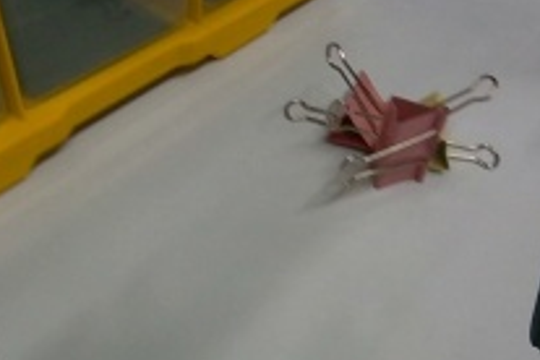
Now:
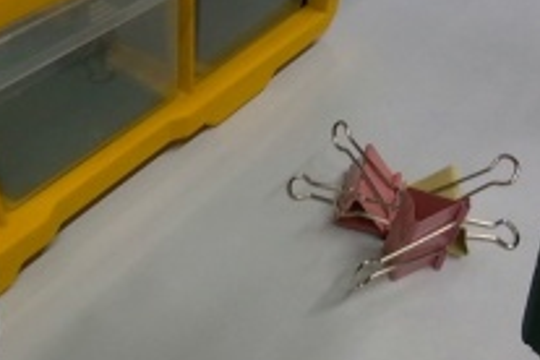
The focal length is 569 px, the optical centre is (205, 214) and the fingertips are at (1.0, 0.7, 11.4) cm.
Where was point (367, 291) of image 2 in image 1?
[353, 195]
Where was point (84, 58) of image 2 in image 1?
out of view
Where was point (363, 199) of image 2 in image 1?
[352, 112]
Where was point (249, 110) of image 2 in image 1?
[253, 48]
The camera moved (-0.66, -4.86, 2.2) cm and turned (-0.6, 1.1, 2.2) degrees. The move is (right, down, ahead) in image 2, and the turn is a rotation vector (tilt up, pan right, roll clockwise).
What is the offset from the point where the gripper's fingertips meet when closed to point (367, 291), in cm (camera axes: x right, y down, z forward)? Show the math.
Match in image 1: (353, 195)
Lens distortion: small
Without the rotation = (353, 195) rotated by (0.6, -1.1, -2.2) degrees = (341, 184)
Disparity in y = 184 − 291 = -107 px
Pixels from centre = 184 − 214 = -30 px
Depth = (focal length × move down − pixels from centre × move ahead) ÷ disparity = (569 × (-4.86) − (-30) × 2.2) ÷ (-107) = (-2765.34 − (-66)) ÷ (-107) = -2699.34 ÷ (-107) = 25.2 cm
Right of the camera = (x − centre x) × depth ÷ focal length = (367 − 205) × 25.2 ÷ 569 = 7.2 cm
Down from the camera = (y − centre y) × depth ÷ focal length = (291 − 214) × 25.2 ÷ 569 = 3.4 cm
From the fingertips = (right, down, depth) − fingertips = (7.2, 3.4, 25.2) − (1.0, 0.7, 11.4) = (6.2, 2.7, 13.8) cm
Is that point where the fingertips would close? no
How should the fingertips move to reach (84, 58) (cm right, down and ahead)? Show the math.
Match in image 1: out of view, so can't triangulate
Estimated depth ≈ 23.2 cm
Right of the camera = (x − centre x) × depth ÷ focal length = (84 − 205) × 23.2 ÷ 569 = -4.9 cm
Down from the camera = (y − centre y) × depth ÷ focal length = (58 − 214) × 23.2 ÷ 569 = -6.4 cm
From the fingertips = (right, down, depth) − fingertips = (-4.9, -6.4, 23.2) − (1.0, 0.7, 11.4) = (-5.9, -7.1, 11.8) cm
Is that point where the fingertips would close? no
